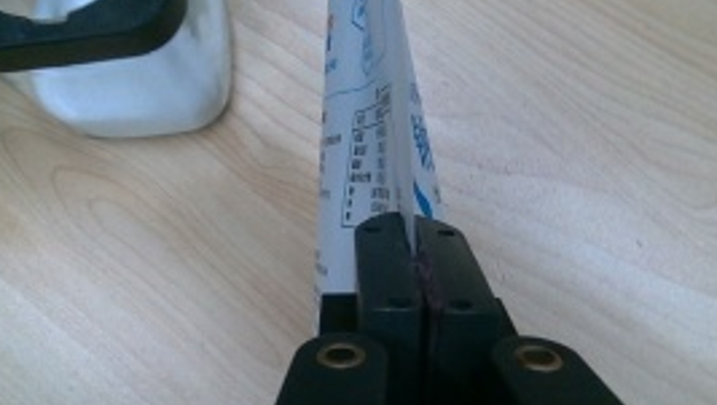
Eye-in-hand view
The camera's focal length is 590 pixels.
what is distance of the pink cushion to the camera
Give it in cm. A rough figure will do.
I don't see the pink cushion anywhere in the frame.
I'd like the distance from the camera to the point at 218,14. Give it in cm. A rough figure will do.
23 centimetres.
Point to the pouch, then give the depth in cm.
366,95, 15 centimetres
